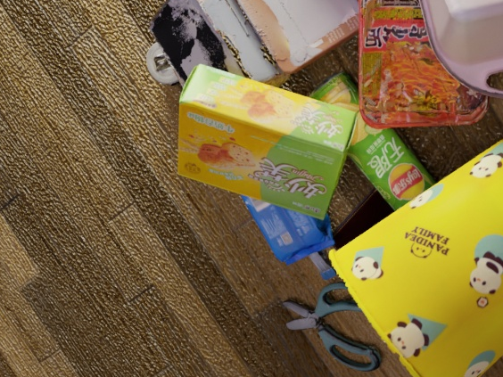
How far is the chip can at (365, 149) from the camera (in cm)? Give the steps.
Edge pixels: (323, 83), (416, 197)
True size parallel to the image plane ≈ 19.4 cm
Size in pixels = sqrt((416 - 323)^2 + (197 - 83)^2) = 147 px
Focal length ≈ 820 px
Distance = focal length * true size / size in pixels = 820 * 19.4 / 147 = 108.2 cm
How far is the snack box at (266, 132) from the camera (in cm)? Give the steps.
Edge pixels: (178, 111), (344, 162)
True size parallel to the image plane ≈ 22.0 cm
Size in pixels = sqrt((344 - 178)^2 + (162 - 111)^2) = 174 px
Distance = focal length * true size / size in pixels = 820 * 22.0 / 174 = 103.7 cm
